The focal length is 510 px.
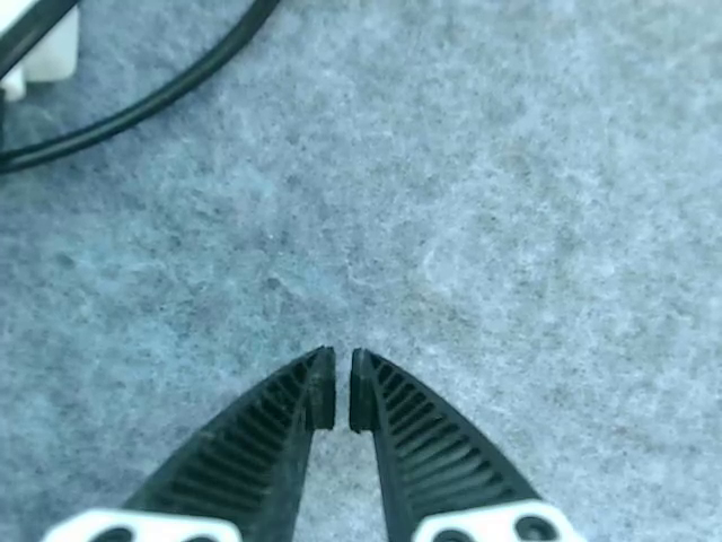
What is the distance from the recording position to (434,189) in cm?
13.5

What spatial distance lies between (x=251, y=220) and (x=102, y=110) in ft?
0.148

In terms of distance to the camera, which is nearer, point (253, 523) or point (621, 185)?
point (253, 523)

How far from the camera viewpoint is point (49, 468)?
124mm

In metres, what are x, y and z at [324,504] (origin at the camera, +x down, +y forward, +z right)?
(0.060, 0.131, -0.012)

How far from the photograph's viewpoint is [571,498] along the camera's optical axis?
0.139 metres

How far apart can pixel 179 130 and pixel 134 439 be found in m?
0.078

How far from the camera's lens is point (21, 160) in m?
0.121

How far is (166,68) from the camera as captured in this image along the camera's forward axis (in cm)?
12.9

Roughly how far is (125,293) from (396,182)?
0.074 meters

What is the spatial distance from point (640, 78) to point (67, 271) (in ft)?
0.525

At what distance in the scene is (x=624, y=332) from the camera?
141 mm

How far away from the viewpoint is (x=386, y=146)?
0.440 ft

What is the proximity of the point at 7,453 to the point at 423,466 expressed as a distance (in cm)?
10.4

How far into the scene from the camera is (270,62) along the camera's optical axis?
0.432ft

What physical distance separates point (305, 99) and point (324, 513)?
107mm

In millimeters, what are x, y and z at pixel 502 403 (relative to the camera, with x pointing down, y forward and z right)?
(36, 137, 35)

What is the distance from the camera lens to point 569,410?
139mm

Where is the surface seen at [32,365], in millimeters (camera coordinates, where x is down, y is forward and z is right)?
(23, 124, -83)

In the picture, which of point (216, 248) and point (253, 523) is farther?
point (216, 248)

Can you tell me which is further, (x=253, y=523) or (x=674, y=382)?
(x=674, y=382)
